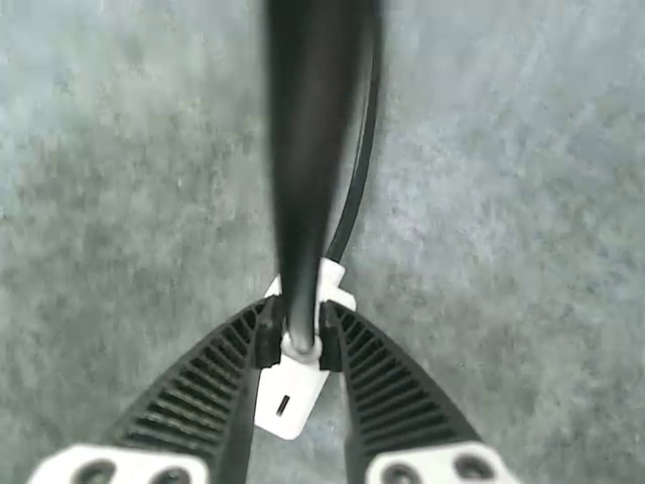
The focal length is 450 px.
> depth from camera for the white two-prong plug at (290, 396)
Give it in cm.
13.7
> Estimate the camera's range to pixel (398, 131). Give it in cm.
17.1
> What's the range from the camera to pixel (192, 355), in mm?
101
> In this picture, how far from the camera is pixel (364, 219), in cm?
16.7
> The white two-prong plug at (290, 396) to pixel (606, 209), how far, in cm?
13.0
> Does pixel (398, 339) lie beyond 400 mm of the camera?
no
